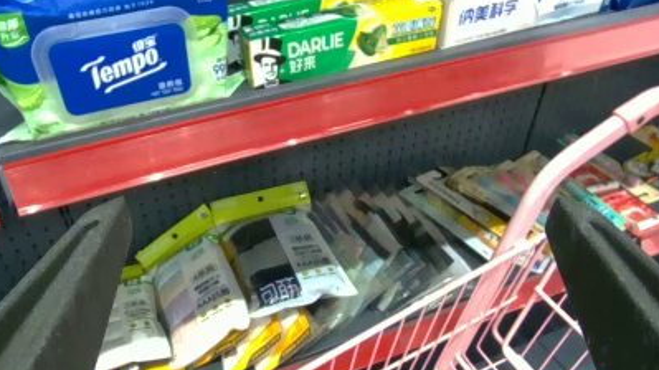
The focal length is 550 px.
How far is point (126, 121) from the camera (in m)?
0.428
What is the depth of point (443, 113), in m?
0.943
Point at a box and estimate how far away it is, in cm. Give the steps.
Pixel: (298, 48)
Endpoints: (336, 9), (349, 67)
Size in the image = sqrt((349 - 336)**2 + (67 - 9)**2) = 59 px
Actual size ~ 5.2 cm
Distance from the camera = focal length * actual size / size in the image = 550 * 5.2 / 59 = 48.5 cm
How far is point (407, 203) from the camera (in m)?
1.013
